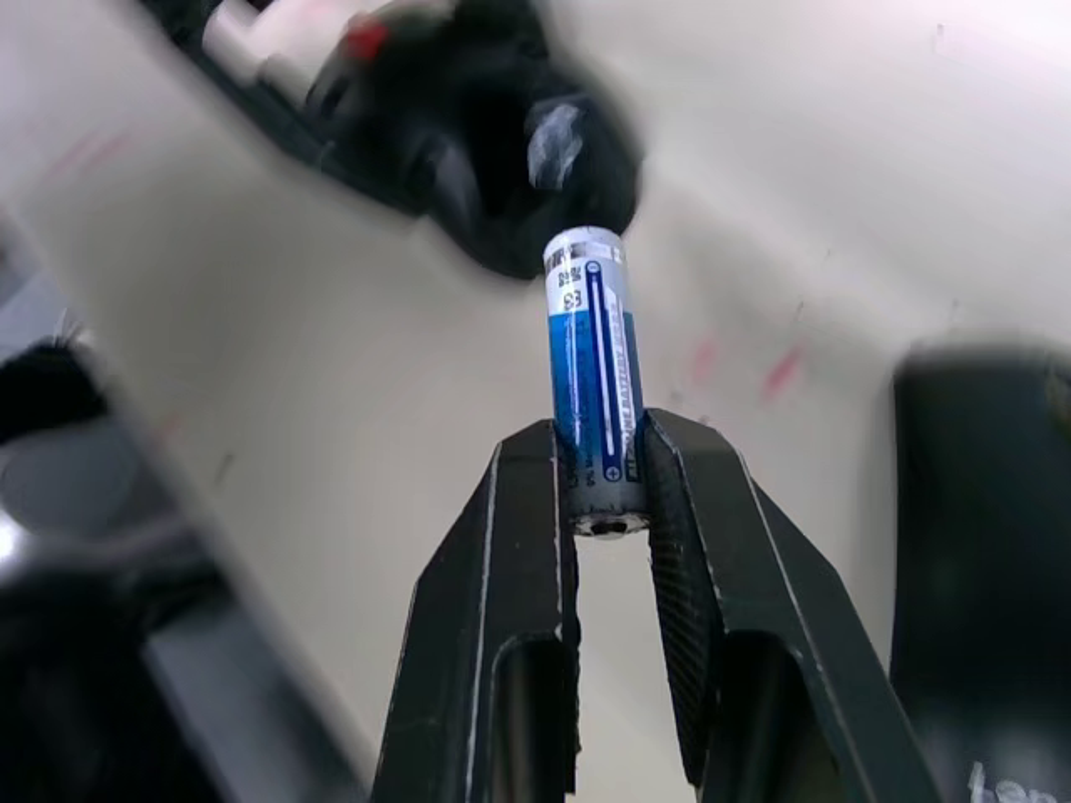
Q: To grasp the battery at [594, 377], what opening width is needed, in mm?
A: Approx. 13 millimetres
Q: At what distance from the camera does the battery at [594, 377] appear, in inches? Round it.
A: Approx. 4 inches
